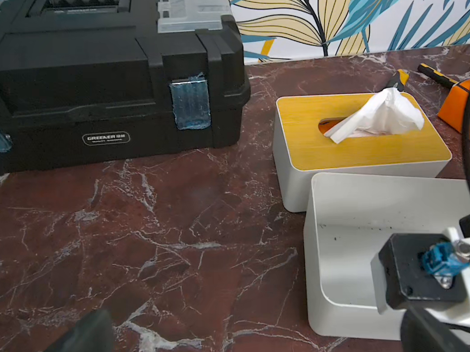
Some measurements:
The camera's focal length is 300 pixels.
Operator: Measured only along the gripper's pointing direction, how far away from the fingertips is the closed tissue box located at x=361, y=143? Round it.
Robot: Around 0.29m forward.
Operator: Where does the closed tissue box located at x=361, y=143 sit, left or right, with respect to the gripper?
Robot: The answer is right.
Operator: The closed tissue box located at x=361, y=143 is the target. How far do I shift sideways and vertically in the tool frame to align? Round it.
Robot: It's 0.14m right and 0.08m down.
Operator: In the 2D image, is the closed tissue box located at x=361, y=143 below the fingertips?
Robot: No.
